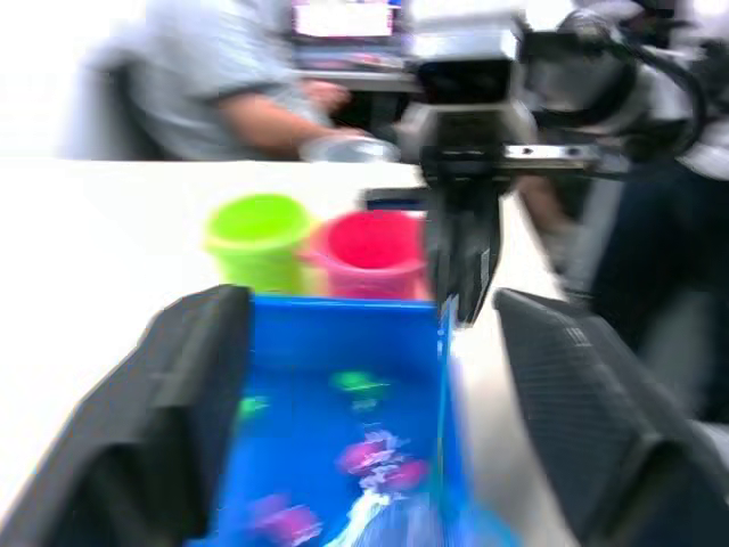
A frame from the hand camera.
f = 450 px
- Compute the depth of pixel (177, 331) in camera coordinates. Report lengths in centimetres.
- It's 7.0 centimetres away.
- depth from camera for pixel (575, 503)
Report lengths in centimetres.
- Estimated at 6.8 centimetres.
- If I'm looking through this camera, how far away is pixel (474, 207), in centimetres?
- About 21.1 centimetres.
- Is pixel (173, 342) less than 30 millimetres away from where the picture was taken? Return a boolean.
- False
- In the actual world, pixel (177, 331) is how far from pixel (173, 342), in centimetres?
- The distance is about 0.3 centimetres.
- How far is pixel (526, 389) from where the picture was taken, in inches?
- Its depth is about 3.4 inches.
